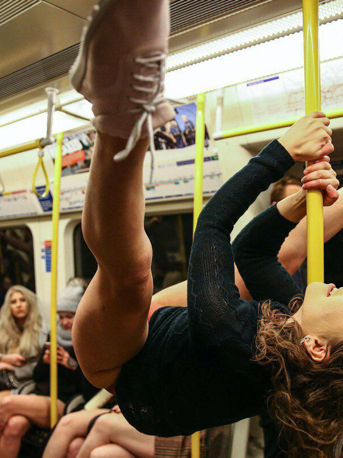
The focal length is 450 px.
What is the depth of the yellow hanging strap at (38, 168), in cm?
260.7
